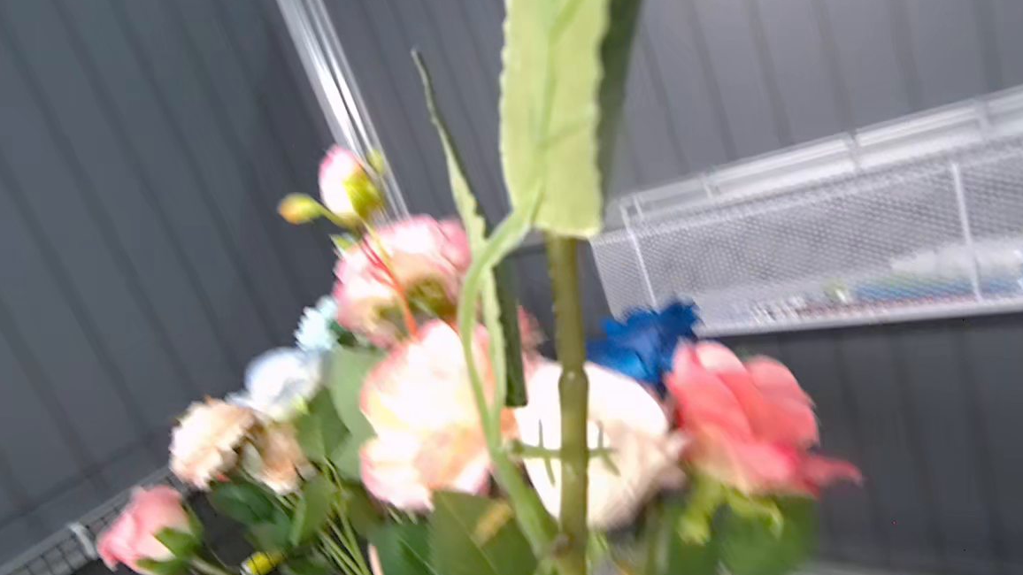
Operator: In camera terms, the target is the pale blue-white rose at (285, 373): what left/right, up/down and forward/back move should the peach rose at (421, 248) make to get there?
1) left 16 centimeters, down 8 centimeters, forward 21 centimeters 2) right 16 centimeters, up 8 centimeters, forward 21 centimeters 3) right 16 centimeters, down 8 centimeters, forward 21 centimeters 4) left 16 centimeters, up 8 centimeters, forward 21 centimeters
Robot: 1
Operator: Compared with 3.4 centimeters, is the pale blue-white rose at (285, 373) narrower?
1) No 2) Yes
Robot: 1
